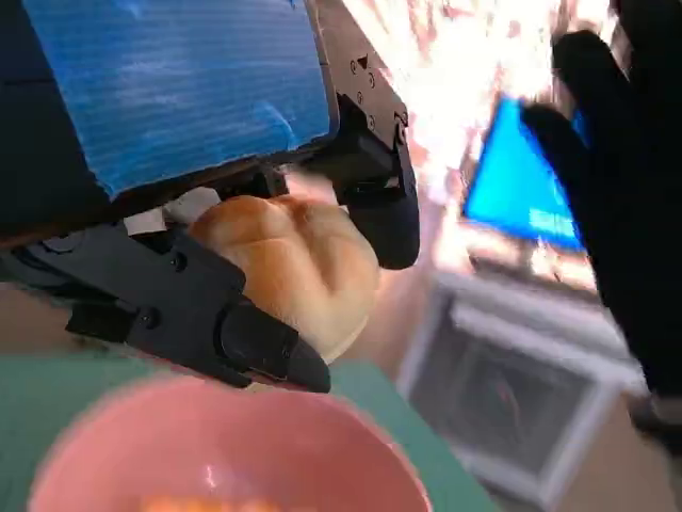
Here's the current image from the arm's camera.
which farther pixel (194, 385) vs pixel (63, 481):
Pixel (194, 385)
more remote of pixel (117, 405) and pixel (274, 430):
Pixel (274, 430)
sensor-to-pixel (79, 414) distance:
13in
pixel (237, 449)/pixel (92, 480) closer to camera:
Pixel (92, 480)
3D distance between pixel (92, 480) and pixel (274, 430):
5in
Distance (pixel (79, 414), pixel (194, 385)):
5in
